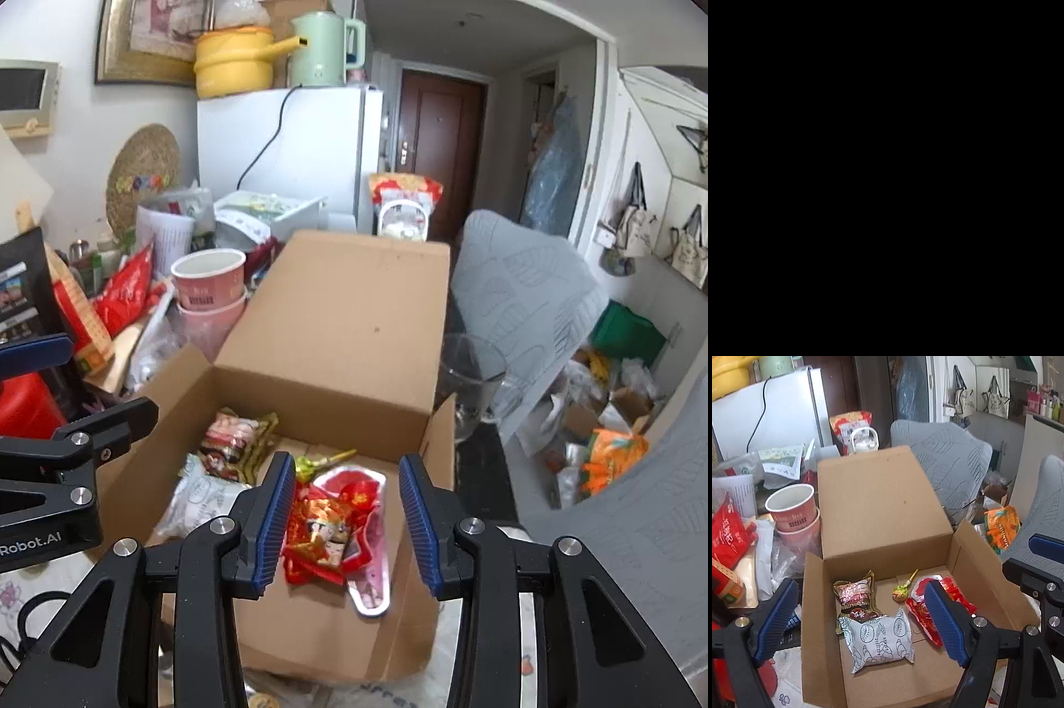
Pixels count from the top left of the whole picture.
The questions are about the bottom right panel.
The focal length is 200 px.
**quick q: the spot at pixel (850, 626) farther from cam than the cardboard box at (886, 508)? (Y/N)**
N

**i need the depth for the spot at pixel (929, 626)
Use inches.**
10.7 in

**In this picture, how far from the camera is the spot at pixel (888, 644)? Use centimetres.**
24.4 cm

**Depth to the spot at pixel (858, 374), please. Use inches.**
106.1 in

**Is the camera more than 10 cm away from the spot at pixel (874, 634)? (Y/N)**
Y

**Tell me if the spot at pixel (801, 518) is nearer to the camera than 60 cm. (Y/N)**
Y

